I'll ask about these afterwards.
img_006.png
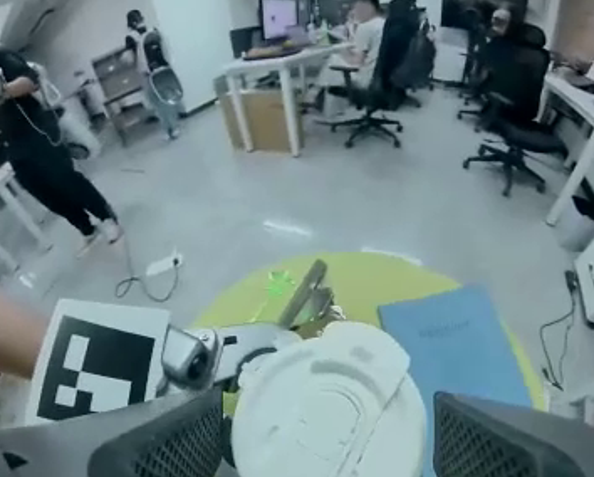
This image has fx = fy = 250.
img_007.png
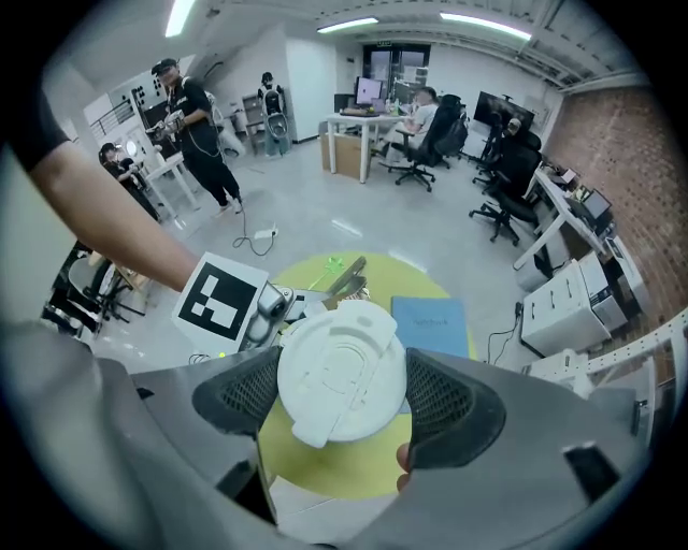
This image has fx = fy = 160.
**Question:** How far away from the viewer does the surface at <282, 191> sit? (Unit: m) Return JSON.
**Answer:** {"value_m": 1.83}

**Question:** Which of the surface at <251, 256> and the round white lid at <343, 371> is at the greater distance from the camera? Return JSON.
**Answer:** {"value": "surface at <251, 256>"}

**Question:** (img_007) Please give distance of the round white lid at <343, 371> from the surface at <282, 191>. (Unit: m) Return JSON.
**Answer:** {"value_m": 2.15}

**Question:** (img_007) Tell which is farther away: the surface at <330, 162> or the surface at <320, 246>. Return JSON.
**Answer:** {"value": "surface at <330, 162>"}

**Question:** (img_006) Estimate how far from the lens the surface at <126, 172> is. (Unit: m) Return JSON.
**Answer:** {"value_m": 2.53}

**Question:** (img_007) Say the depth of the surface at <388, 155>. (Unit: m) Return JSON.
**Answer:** {"value_m": 2.12}

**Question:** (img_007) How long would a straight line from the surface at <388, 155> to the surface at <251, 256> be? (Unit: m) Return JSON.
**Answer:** {"value_m": 2.35}

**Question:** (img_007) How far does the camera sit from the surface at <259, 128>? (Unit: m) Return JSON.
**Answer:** {"value_m": 2.51}

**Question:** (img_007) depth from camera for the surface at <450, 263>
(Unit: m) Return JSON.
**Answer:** {"value_m": 1.20}

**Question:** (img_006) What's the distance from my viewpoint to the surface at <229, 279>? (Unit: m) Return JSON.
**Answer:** {"value_m": 1.27}

